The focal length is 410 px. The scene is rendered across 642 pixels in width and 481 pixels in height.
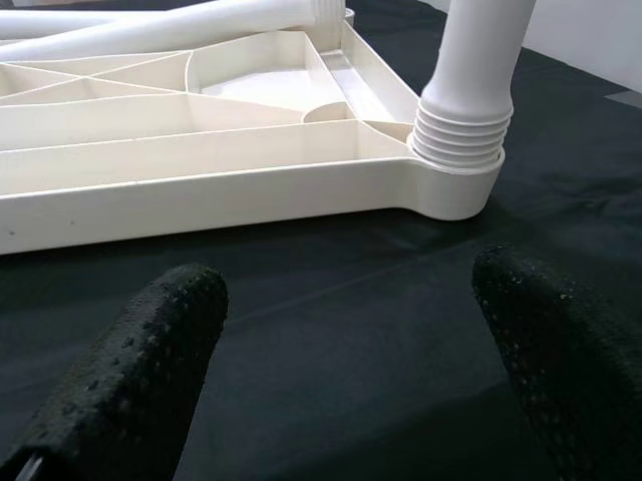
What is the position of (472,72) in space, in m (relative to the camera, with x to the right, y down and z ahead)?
(0.074, -0.077, 0.195)

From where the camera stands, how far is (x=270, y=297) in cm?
19.4

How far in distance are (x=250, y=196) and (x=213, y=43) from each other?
0.246 metres

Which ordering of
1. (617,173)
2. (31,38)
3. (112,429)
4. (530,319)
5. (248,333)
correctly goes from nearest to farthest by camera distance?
(112,429) → (530,319) → (248,333) → (617,173) → (31,38)

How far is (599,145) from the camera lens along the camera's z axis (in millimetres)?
310

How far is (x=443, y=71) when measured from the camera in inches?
8.04

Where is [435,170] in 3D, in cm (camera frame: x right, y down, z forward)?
(6.4, -3.4, 22.1)

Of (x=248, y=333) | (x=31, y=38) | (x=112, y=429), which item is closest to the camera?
(x=112, y=429)

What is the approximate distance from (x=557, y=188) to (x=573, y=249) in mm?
62

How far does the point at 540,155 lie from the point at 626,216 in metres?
0.077

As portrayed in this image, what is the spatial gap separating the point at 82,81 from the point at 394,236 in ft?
0.872

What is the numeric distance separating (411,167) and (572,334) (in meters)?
0.168

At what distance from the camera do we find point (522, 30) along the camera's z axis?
0.184 meters

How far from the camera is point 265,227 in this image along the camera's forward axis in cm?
23.5

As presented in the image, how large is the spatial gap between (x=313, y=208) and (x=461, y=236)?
3.31 inches

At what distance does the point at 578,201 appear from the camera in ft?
0.823

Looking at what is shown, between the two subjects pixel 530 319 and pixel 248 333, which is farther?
pixel 248 333

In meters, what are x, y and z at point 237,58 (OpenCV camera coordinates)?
(-0.077, -0.168, 0.393)

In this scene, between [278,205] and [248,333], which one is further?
[278,205]

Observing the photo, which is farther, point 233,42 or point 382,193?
point 233,42

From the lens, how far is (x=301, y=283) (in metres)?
0.201

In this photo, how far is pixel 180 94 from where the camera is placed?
0.957 feet

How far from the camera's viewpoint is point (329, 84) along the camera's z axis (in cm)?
31.0
